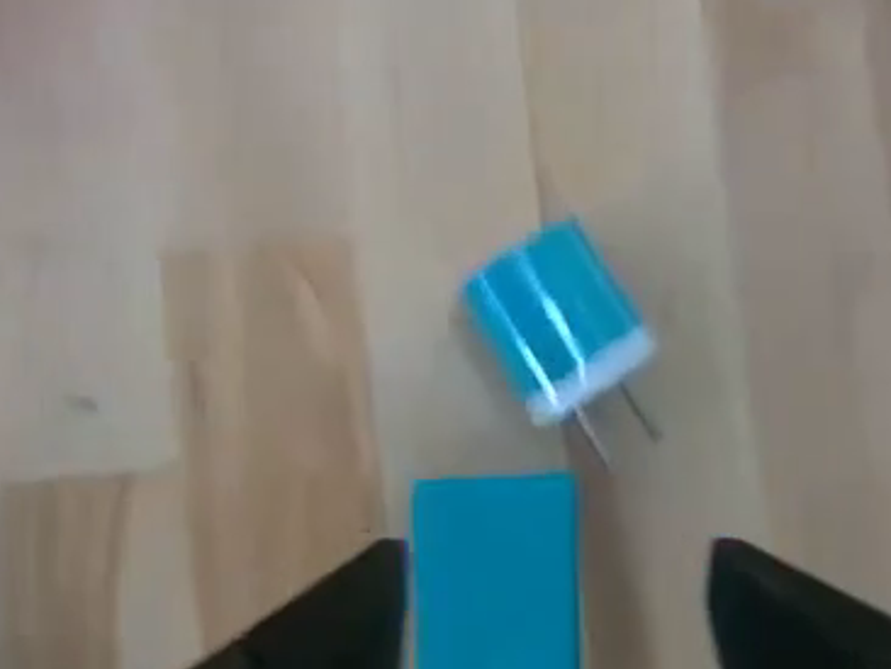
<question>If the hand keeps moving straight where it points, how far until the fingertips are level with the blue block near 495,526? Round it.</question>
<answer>5 cm</answer>
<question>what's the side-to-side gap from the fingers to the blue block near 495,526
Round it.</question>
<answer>left by 1 cm</answer>
